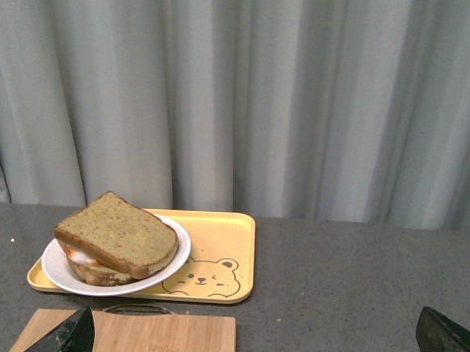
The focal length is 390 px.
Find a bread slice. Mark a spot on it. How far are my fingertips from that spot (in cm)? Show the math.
Where the fingertips would meet: at (245, 317), depth ≈ 10.0 cm
Bread slice: at (117, 233), depth ≈ 52.1 cm
Forward = object depth − fingertip depth = 52.1 − 10.0 = 42.1 cm
Right of the fingertips ≈ -13.7 cm
Down from the fingertips ≈ -1.7 cm
Total distance = √(forward² + right² + down²) = √(42.1² + (-13.7)² + (-1.7)²) = 44.3 cm
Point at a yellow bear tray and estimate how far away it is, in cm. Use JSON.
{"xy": [217, 272], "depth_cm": 56.0}
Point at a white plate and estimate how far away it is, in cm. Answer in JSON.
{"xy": [57, 270], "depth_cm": 52.6}
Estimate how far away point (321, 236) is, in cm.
65.6
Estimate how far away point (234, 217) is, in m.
0.693
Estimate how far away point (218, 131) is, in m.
0.637
